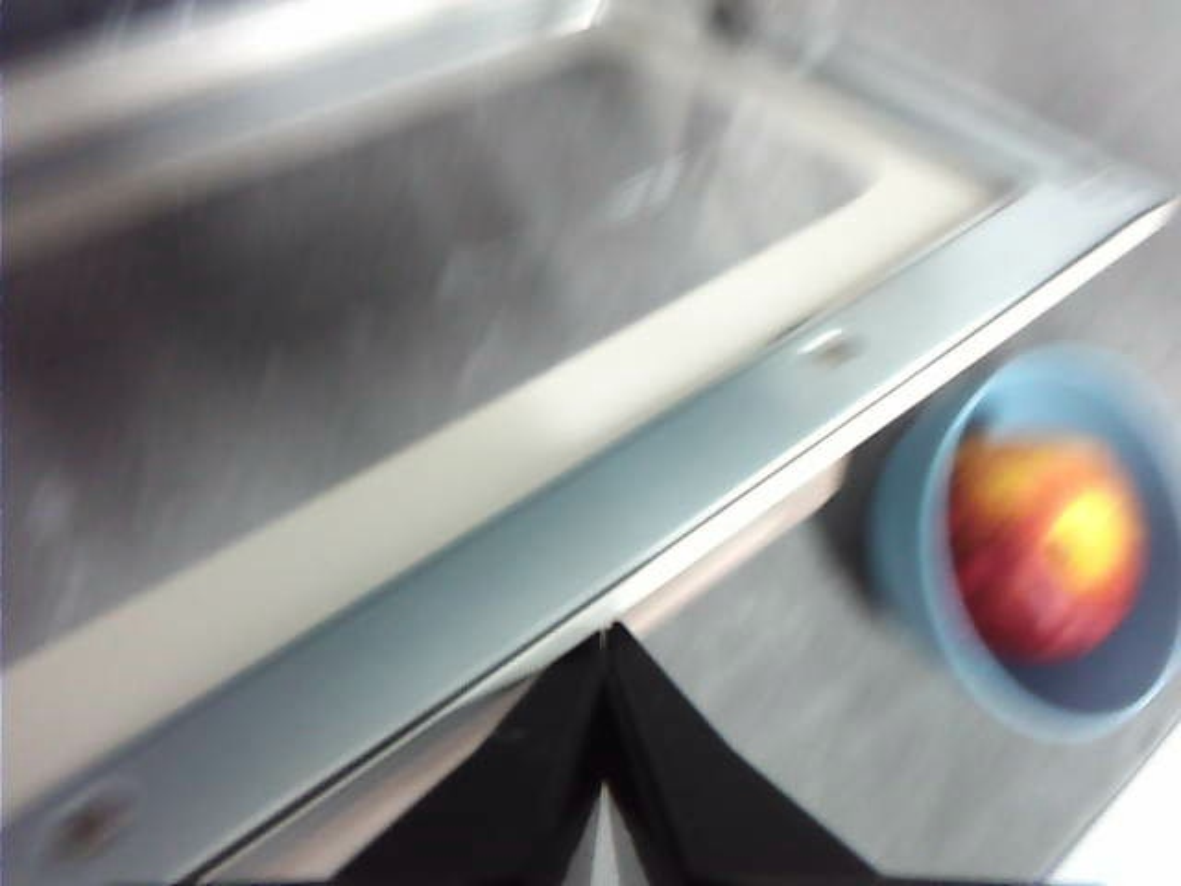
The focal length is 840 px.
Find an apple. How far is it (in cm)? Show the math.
Pixel: (1047, 534)
Edges: (1045, 662), (1049, 438)
Span in pixels = √((1049 − 1045)² + (662 − 438)²) = 224 px
Physical span ≈ 7.2 cm
Depth = focal length × physical span ÷ span in pixels = 840 × 7.2 ÷ 224 = 27.0 cm
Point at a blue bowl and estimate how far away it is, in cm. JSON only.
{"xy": [1056, 388], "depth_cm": 29.3}
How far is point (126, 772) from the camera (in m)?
0.105
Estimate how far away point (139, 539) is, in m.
0.133
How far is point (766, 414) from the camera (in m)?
0.139
